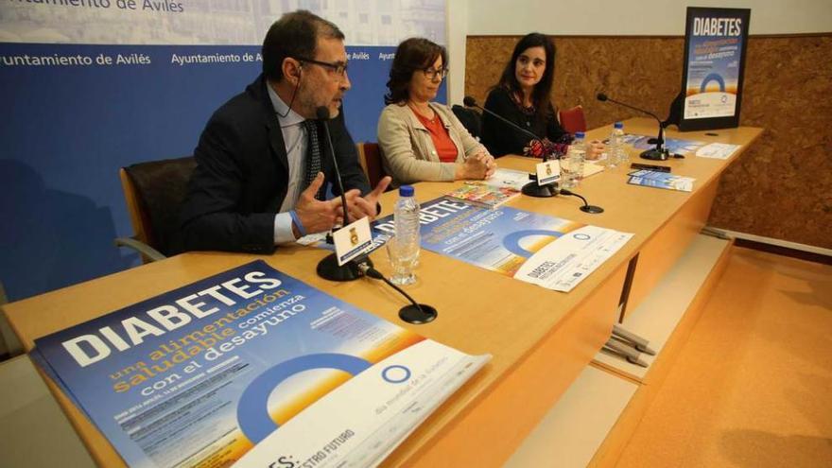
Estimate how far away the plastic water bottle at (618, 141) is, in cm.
222.5
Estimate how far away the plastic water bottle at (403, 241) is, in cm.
110.4
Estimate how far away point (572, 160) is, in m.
1.948
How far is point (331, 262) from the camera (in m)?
1.049
